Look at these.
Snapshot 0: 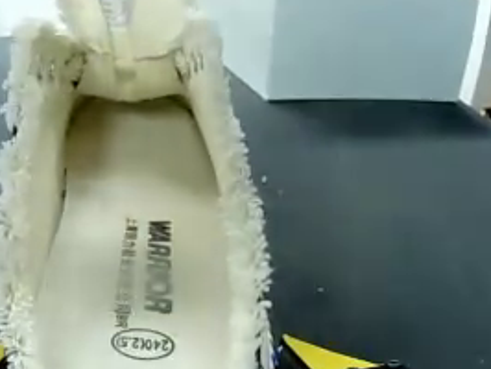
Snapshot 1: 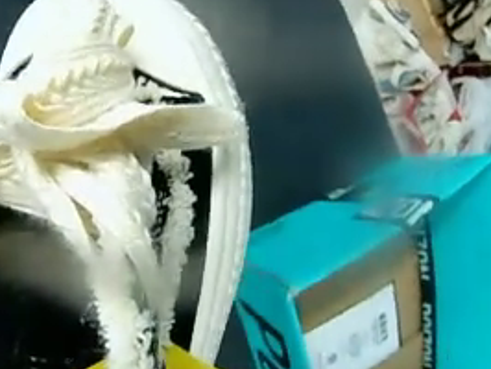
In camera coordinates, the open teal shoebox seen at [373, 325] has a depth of 0.488 meters.
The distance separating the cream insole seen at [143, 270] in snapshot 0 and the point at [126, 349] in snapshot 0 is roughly 0.025 meters.
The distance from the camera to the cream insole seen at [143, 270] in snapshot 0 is 0.108 meters.
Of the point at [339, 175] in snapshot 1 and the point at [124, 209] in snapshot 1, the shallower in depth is the point at [124, 209] in snapshot 1.
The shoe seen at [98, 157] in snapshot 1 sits 0.092 meters from the camera.
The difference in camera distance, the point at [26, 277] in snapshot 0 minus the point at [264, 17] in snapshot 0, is -0.235 meters.
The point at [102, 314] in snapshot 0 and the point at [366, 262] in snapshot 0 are 0.135 meters apart.
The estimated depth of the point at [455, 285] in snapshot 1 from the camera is 0.454 meters.
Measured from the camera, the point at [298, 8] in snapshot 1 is 0.436 meters away.
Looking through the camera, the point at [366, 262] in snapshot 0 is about 0.187 meters away.
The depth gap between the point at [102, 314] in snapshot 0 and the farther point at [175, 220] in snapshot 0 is 0.023 meters.
